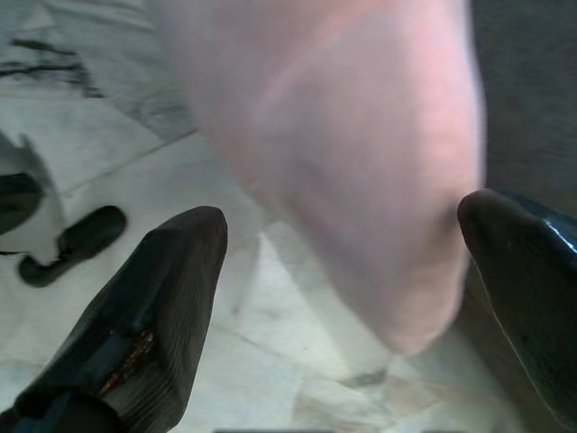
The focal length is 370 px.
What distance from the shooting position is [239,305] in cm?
66.0

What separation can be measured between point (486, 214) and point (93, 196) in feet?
2.24

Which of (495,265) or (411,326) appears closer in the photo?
(495,265)

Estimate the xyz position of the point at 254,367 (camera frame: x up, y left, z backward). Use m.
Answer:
(-0.282, 0.058, -0.639)

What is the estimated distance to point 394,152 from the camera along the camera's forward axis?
96mm

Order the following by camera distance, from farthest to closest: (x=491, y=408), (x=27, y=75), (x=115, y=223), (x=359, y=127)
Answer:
(x=491, y=408) > (x=27, y=75) > (x=115, y=223) > (x=359, y=127)

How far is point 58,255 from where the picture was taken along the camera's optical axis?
0.56 meters

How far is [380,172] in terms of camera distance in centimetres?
9.8

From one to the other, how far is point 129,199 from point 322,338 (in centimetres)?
43.7

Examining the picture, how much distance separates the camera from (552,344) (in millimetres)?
69

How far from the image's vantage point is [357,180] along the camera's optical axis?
10.1cm

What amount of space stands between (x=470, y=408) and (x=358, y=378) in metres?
0.29

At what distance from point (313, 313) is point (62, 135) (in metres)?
0.56

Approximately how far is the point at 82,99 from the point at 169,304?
770mm

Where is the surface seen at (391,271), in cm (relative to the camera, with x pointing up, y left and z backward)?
(-1.8, -3.0, -10.6)

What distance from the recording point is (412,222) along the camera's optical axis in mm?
100

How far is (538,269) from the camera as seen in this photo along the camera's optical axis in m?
0.07

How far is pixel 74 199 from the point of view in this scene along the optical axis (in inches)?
25.10

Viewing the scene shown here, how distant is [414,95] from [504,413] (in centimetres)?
97.2

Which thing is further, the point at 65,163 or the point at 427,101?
the point at 65,163

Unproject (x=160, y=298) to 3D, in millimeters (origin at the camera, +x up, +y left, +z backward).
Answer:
(-15, 21, -60)

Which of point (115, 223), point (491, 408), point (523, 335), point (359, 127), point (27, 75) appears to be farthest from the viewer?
point (491, 408)

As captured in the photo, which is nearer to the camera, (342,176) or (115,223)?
(342,176)
